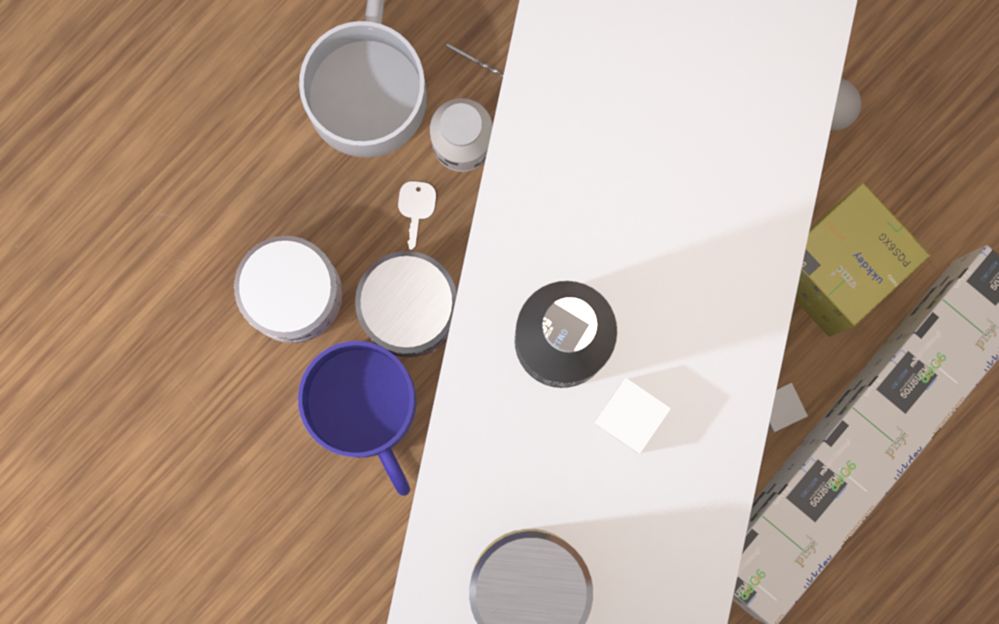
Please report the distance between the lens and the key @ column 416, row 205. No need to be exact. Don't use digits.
two hundred sixty-nine centimetres

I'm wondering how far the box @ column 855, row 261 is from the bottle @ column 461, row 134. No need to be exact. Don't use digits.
thirty centimetres

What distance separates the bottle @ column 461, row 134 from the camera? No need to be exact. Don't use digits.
two hundred fifty-six centimetres

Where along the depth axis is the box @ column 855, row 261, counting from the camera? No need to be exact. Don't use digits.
two hundred fifty centimetres

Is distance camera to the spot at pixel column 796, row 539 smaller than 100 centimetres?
no

